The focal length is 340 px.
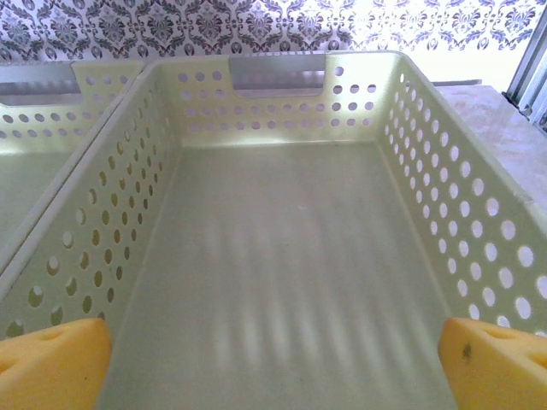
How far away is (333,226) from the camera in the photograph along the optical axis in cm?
24.2

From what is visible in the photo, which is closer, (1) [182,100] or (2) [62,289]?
(2) [62,289]

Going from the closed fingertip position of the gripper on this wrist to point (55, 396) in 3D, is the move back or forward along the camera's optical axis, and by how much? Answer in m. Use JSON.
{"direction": "back", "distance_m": 0.021}

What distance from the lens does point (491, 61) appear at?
16.27 inches

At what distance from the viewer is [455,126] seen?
0.646 ft

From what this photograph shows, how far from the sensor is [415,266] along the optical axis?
21.3cm

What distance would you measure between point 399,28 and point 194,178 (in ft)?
1.000

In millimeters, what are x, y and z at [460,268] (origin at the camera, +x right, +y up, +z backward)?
(105, -34, -189)

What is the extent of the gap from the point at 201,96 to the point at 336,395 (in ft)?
0.815

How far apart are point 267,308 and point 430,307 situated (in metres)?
0.094

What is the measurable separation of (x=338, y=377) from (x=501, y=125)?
0.314 meters

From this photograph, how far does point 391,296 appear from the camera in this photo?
199mm

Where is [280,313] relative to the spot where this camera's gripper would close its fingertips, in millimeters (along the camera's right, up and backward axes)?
(3, -25, -101)

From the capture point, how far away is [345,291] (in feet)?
0.667

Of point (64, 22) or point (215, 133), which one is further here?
point (64, 22)

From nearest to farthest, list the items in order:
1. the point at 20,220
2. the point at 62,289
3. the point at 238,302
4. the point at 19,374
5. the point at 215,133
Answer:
the point at 19,374
the point at 62,289
the point at 238,302
the point at 20,220
the point at 215,133

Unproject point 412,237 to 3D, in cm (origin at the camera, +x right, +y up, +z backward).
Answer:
(9.6, -2.0, -23.1)

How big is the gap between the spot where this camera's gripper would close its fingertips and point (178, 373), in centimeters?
10.5

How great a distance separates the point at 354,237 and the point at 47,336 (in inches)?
7.51

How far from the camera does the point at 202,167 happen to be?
0.299 m

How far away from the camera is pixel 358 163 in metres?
0.295

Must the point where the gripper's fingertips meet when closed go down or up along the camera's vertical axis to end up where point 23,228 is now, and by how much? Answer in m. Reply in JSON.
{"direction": "up", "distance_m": 0.027}

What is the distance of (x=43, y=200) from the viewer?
150mm

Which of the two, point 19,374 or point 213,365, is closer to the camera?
point 19,374

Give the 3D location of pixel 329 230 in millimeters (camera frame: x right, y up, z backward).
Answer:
(40, -15, -240)

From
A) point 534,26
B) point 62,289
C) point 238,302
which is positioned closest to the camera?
point 62,289

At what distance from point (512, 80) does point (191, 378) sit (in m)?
0.499
